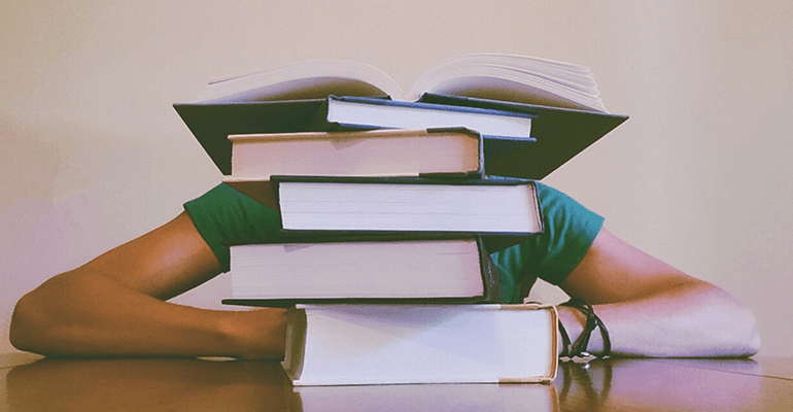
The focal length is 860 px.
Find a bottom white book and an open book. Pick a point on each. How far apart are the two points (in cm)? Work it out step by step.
Bottom white book: pixel (420, 343), depth ≈ 48.6 cm
Open book: pixel (432, 81), depth ≈ 50.5 cm
Offset across the image ≈ 15.0 cm
Depth offset = 50.5 - 48.6 = 1.9 cm
Straight-line distance = √(offset across the image² + depth offset²) = √(15.0² + 1.9²) = 15.1 cm
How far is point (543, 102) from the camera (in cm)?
52.2
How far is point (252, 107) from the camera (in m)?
0.506
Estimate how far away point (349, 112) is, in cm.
48.9
